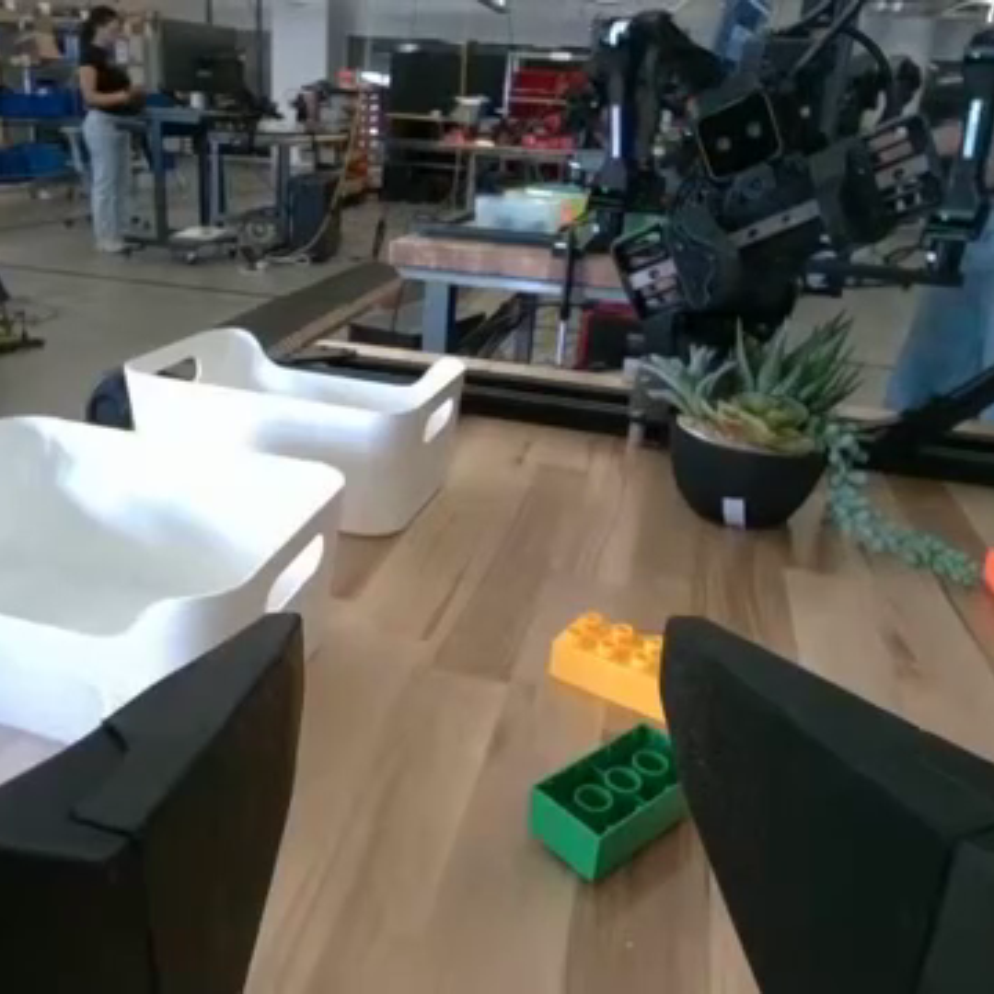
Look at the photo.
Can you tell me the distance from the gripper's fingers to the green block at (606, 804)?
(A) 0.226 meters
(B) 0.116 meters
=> A
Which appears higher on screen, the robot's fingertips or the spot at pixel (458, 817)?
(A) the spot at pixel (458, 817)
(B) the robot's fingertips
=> B
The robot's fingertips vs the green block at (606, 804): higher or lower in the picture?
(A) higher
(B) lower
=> A
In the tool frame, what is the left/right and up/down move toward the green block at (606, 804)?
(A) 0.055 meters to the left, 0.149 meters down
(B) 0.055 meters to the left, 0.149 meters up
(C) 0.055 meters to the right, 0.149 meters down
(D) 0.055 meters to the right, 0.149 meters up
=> C
